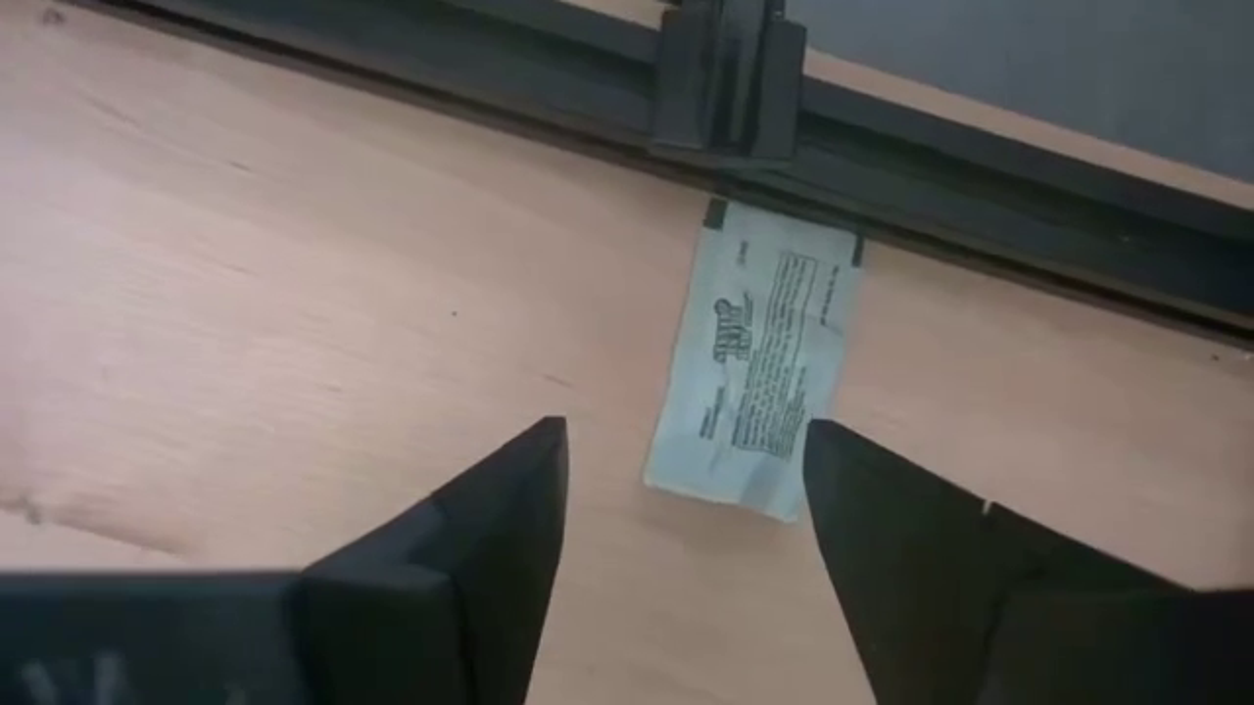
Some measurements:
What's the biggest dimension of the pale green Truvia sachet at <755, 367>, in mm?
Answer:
60 millimeters
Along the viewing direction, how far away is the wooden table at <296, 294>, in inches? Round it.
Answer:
5 inches
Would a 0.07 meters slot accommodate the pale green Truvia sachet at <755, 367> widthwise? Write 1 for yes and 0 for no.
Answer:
1
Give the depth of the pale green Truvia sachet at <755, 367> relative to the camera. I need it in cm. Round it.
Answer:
13 centimeters
